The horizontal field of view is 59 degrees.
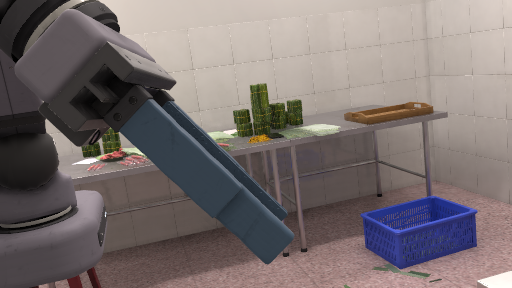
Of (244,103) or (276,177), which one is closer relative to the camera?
(276,177)

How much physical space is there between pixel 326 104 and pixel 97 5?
3384mm

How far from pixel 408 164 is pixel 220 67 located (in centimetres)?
180.0

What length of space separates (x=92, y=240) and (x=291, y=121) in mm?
2438

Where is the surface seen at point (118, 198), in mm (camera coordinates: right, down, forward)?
(-985, 390, 3264)

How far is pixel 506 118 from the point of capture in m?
3.096

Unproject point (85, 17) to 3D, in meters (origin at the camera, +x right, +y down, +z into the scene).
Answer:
(-0.089, -0.066, 0.238)

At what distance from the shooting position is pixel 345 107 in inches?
143.38

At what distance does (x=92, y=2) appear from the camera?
282 millimetres

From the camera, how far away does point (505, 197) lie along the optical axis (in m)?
3.226

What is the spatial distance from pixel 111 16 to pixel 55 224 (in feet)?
1.708

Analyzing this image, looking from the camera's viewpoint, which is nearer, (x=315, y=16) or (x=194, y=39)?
(x=194, y=39)

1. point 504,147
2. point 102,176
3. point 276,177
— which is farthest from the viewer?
point 504,147

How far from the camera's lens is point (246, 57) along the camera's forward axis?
3.374 meters

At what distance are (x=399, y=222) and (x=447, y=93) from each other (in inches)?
52.70

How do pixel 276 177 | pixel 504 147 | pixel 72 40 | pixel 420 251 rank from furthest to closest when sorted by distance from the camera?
pixel 504 147 → pixel 276 177 → pixel 420 251 → pixel 72 40

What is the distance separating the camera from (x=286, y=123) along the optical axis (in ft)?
10.548

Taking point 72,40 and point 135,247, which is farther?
point 135,247

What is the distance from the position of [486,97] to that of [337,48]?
3.707ft

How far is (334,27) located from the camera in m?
3.526

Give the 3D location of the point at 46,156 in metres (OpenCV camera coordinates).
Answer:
(-0.330, 0.020, 0.719)

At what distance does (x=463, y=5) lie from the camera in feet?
10.826

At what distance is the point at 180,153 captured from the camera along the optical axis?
261mm
